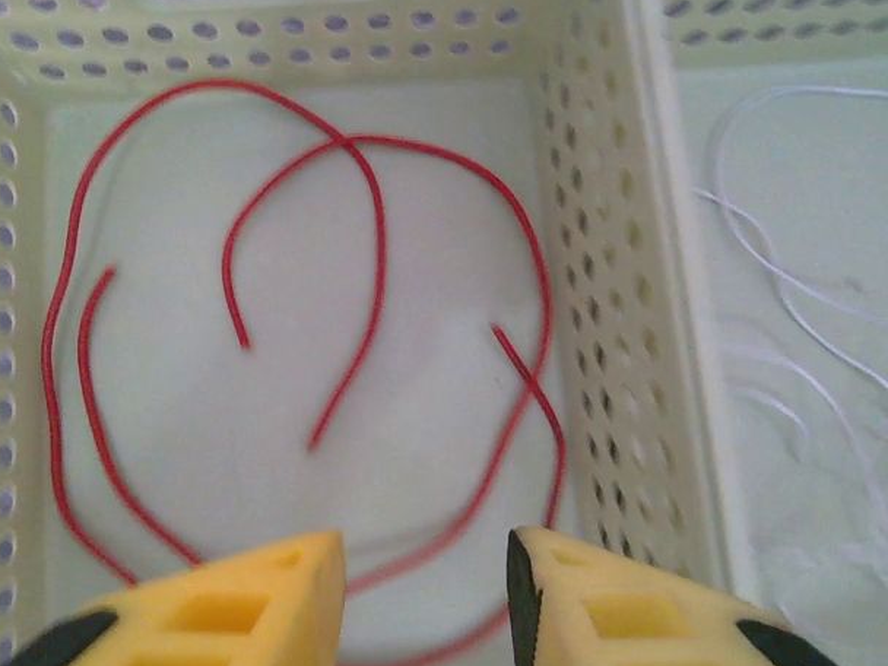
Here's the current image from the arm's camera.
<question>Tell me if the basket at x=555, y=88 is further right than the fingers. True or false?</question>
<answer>true</answer>
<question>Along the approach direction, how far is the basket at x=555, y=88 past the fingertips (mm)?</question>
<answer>about 153 mm</answer>
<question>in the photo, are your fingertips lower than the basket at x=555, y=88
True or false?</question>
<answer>true</answer>
